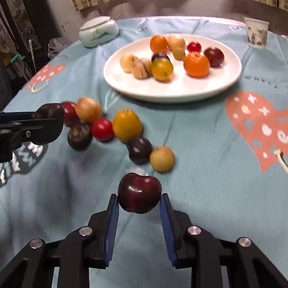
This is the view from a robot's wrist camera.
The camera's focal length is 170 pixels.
How much is the width of the dark red fruit @ 139,193? Measure in cm. Answer in a sentence.
To grasp the dark red fruit @ 139,193, the gripper must open about 3.0 centimeters.

From where this photo was taken, how far away is the dark red fruit @ 139,193? Measure in cm. Answer in a sentence.
The distance between the lens and the dark red fruit @ 139,193 is 11.0 centimeters.

